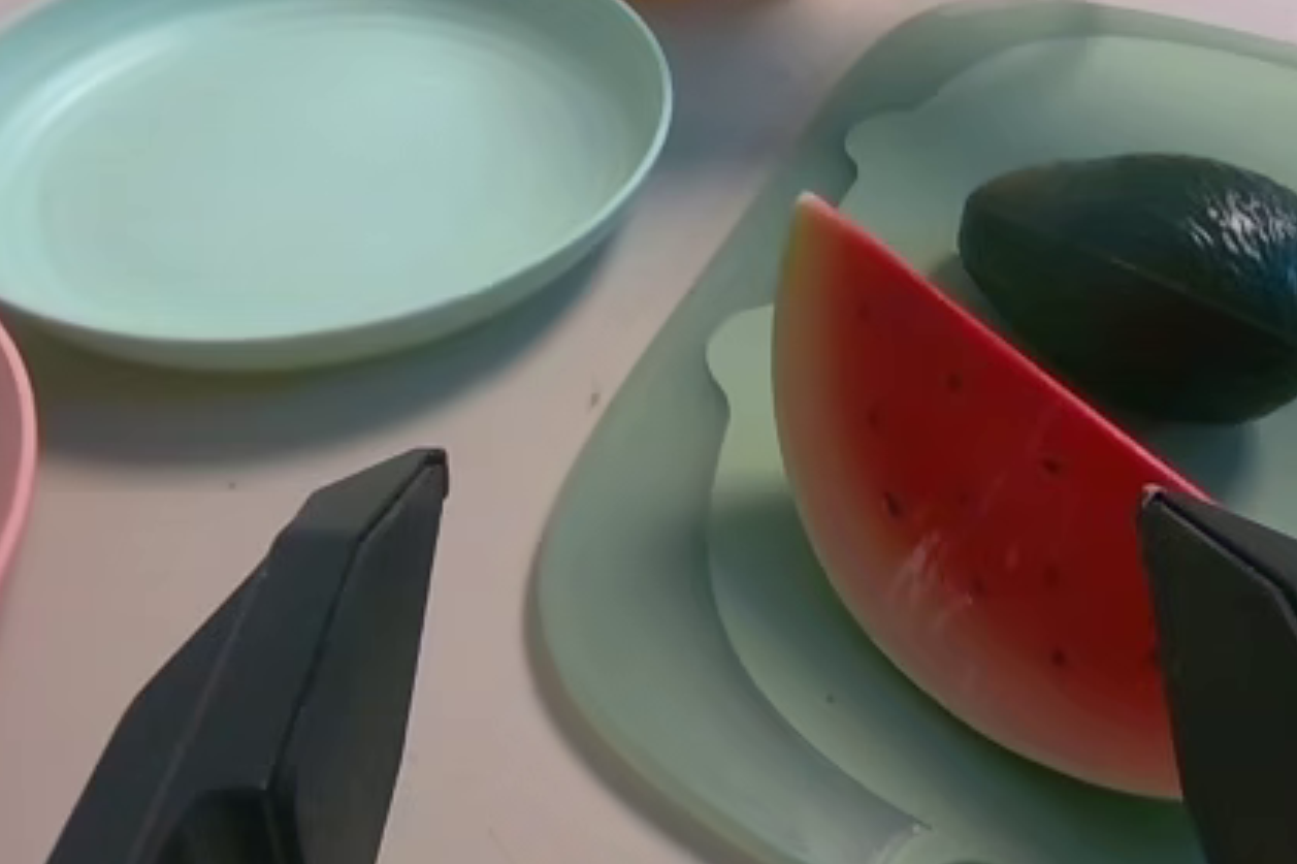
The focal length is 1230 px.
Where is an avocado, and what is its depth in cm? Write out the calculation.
Pixel: (1174, 286)
Endpoints: (1154, 156), (1154, 419)
Span in the image = 419 - 156 = 263 px
Actual span ~ 5.5 cm
Depth = focal length * actual span / span in the image = 1230 * 5.5 / 263 = 25.7 cm
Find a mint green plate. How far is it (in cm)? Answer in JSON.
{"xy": [301, 147], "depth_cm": 33.5}
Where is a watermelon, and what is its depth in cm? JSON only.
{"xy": [970, 497], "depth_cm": 19.8}
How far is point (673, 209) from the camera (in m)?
0.326
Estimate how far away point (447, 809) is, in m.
0.205
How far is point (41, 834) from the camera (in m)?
0.201
